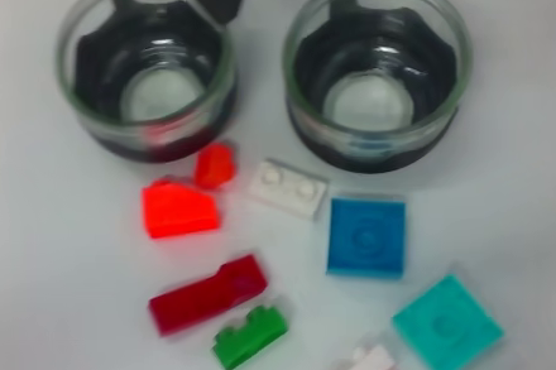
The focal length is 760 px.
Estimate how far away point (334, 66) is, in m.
0.347
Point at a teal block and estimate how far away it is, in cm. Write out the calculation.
Position in the image: (447, 326)
Opposite edges: (421, 295), (473, 360)
Size in the image = sqrt((473 - 421)^2 + (360 - 295)^2) = 83 px
Real size: about 3.2 cm
Depth = focal length * real size / size in the image = 760 * 3.2 / 83 = 29.3 cm
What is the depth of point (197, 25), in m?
0.345
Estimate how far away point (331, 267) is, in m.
0.322
